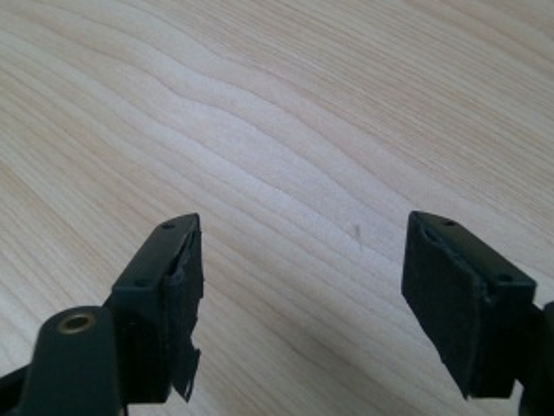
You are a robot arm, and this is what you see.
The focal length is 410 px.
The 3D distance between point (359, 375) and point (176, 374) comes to 7.7cm.
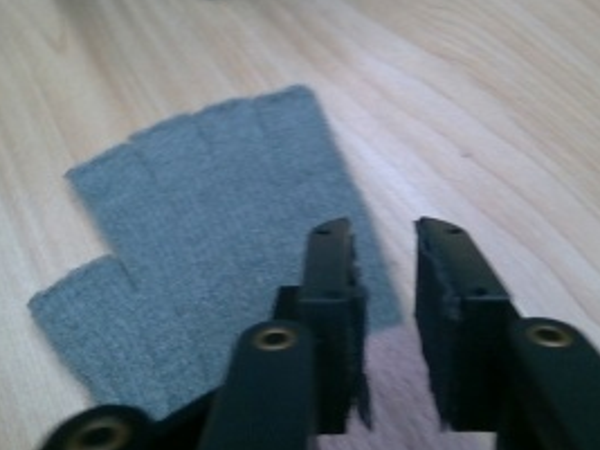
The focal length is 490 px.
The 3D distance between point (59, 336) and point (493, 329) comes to 12.6cm.
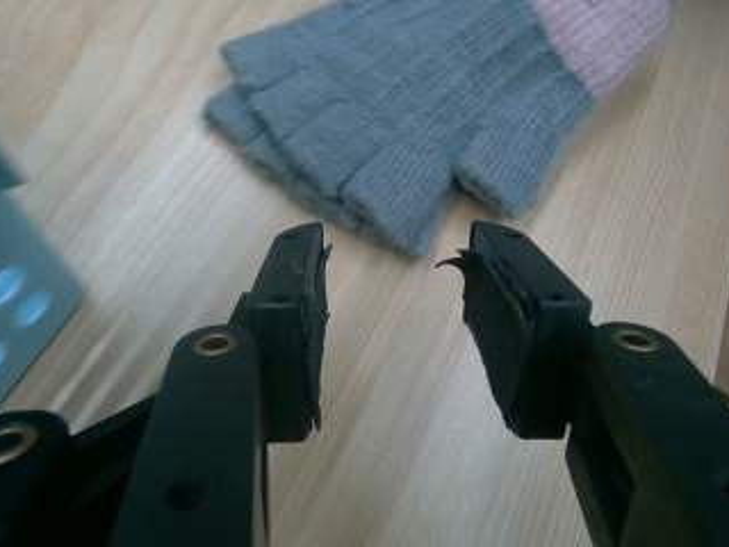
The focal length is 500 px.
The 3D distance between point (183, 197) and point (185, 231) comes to 1.3cm.
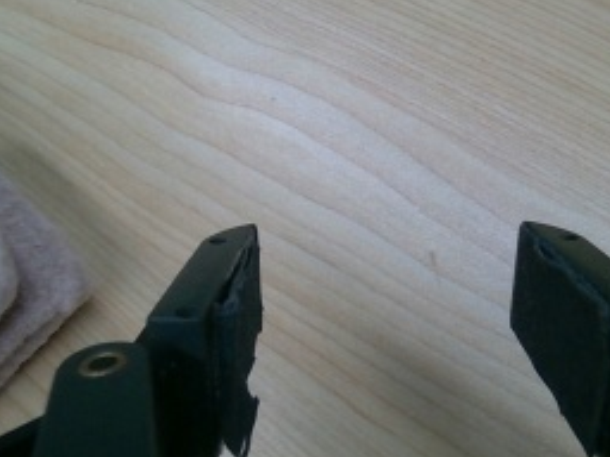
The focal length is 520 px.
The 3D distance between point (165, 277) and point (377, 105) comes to 8.7cm.
